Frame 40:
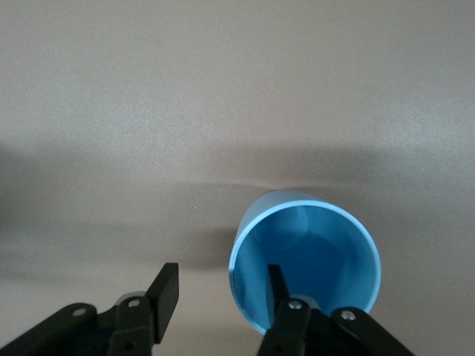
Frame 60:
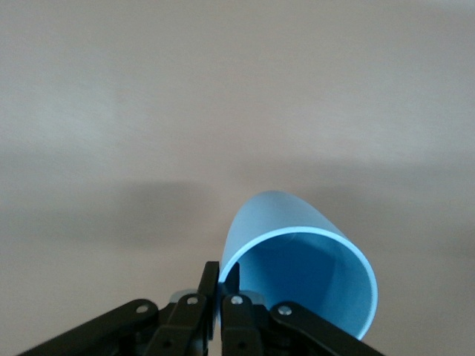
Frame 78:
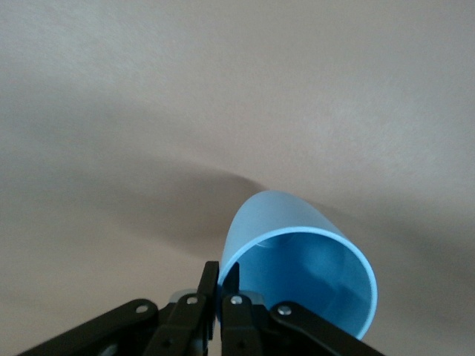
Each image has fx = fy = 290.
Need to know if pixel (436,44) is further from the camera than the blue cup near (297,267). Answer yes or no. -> Yes.
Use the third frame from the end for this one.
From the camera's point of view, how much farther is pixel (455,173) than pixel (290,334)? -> About 15.1 cm.
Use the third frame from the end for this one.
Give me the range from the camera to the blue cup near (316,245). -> About 23.0 cm.
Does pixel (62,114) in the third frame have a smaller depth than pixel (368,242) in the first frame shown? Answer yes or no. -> No.
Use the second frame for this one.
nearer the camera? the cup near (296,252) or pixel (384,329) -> The cup near (296,252).
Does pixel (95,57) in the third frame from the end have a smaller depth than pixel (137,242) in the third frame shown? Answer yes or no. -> Yes.
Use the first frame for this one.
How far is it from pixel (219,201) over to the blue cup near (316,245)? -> About 8.7 cm.
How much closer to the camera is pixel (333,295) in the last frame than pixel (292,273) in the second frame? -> 4.1 cm.
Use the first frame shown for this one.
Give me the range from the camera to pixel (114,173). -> About 24.6 cm.
